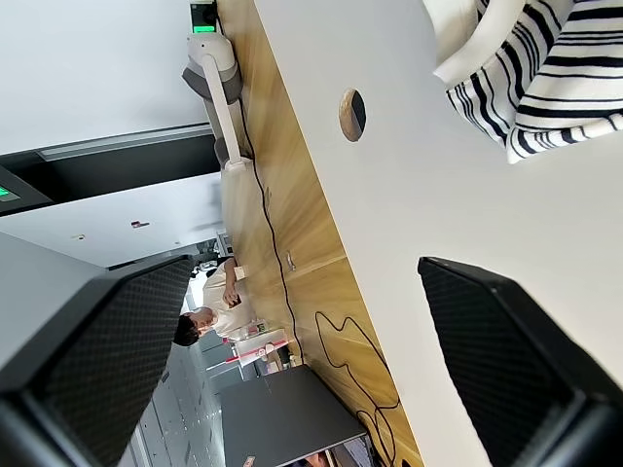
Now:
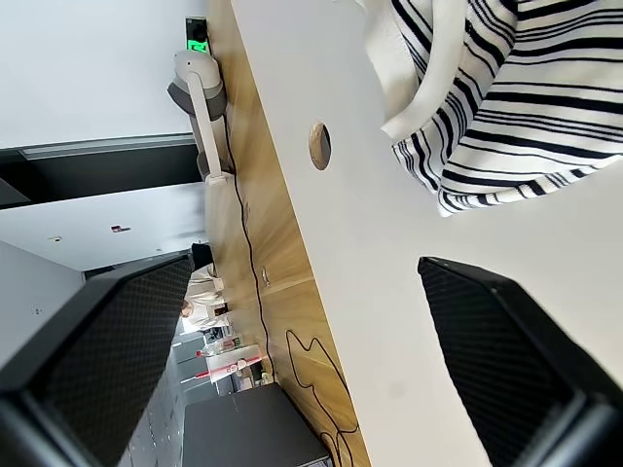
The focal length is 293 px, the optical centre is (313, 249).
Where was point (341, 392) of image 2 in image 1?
[379, 369]
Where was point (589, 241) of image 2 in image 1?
out of view
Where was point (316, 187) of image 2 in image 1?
[348, 160]
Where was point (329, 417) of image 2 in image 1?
[366, 395]
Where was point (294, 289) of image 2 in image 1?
[323, 270]
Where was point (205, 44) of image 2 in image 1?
[216, 26]
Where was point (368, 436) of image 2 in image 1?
[411, 411]
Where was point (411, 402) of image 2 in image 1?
hidden
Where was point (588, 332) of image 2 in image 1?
out of view
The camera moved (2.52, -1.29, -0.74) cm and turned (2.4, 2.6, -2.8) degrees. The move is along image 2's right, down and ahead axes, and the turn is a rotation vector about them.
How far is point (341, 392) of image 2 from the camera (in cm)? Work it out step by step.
Match in image 1: (379, 369)
Lens distortion: small
With the camera's turn undone = (379, 369) rotated by (-2.4, -2.6, 2.8) degrees = (360, 385)
Disparity in x = 360 − 341 = 19 px
Pixels from centre = 360 − 313 = 47 px
Depth = (focal length × move right − pixels from centre × move ahead) / disparity = (293 × 2.52 − 47 × (-0.74)) / 19 = (738.36 − (-34.78)) / 19 = 773.14 / 19 = 40.7 cm
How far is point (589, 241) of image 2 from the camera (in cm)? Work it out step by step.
Match in image 1: out of view, so can't triangulate
Depth by eye ≈ 12.3 cm
